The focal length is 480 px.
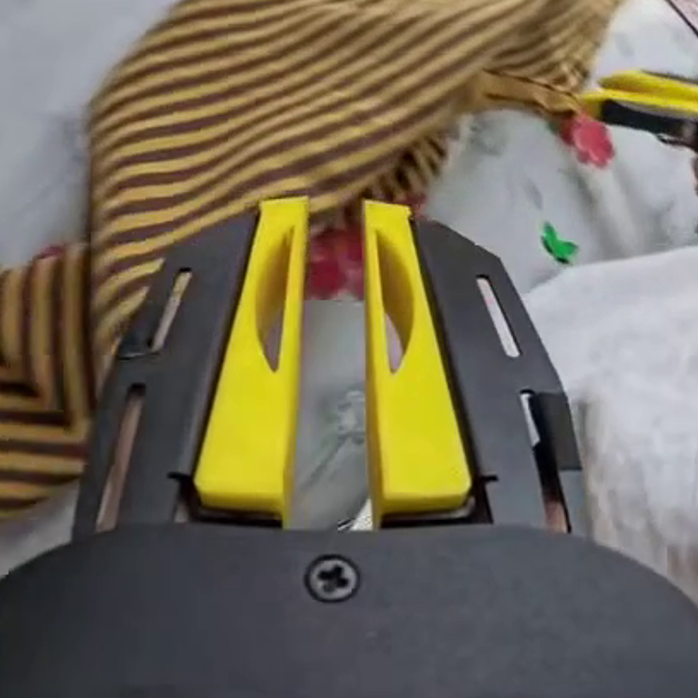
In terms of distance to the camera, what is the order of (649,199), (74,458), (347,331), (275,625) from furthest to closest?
(649,199) → (347,331) → (74,458) → (275,625)

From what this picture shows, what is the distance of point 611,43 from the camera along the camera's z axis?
45.8 centimetres

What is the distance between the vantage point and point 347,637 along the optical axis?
0.172ft

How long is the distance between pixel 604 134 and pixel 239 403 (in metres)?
0.494

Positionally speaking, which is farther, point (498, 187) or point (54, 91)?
point (498, 187)

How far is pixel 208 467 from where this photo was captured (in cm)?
7.2

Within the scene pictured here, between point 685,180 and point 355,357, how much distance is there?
483 mm

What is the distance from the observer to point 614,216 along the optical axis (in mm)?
419

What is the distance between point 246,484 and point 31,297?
23.5cm

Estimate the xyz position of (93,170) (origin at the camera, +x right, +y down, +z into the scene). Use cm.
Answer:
(-15.5, -9.9, 25.0)

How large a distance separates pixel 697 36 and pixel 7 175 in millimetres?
968

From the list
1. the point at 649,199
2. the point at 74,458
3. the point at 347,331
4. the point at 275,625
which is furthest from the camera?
the point at 649,199

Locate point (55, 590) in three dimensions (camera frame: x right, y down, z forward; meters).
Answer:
(-0.036, 0.033, 0.052)

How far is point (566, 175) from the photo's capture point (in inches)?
15.54

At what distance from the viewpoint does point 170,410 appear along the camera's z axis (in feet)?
0.250

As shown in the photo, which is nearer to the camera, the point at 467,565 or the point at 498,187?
the point at 467,565

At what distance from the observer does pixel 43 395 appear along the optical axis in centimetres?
24.2

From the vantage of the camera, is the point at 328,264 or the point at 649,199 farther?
the point at 649,199

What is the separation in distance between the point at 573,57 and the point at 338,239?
33.6 cm

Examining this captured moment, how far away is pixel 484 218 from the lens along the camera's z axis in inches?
14.05

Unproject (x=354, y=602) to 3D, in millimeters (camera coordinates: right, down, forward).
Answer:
(1, 31, 55)

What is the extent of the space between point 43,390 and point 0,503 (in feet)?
0.227

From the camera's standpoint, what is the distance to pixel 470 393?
8.2 cm
